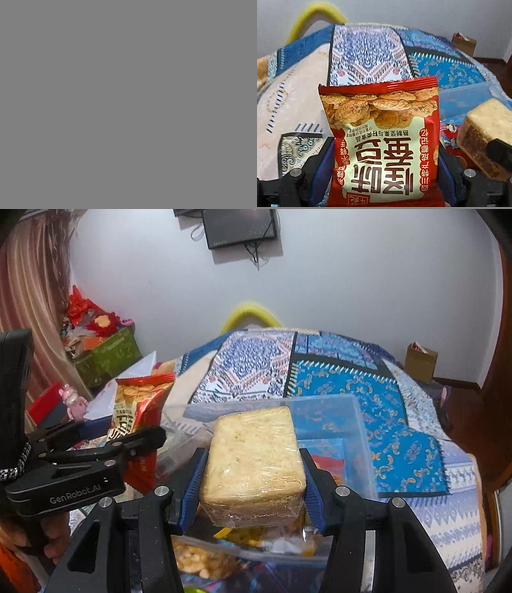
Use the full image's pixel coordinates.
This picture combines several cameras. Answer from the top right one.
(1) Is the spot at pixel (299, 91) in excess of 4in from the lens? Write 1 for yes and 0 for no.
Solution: 1
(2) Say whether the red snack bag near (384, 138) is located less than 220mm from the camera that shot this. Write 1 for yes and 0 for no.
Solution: 1
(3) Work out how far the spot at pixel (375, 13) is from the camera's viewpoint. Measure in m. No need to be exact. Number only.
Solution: 1.06
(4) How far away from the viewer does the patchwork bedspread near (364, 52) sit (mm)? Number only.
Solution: 337
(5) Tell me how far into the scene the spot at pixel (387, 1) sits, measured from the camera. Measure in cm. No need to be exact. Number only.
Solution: 101
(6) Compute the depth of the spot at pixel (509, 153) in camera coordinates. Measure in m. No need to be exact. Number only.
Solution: 0.09
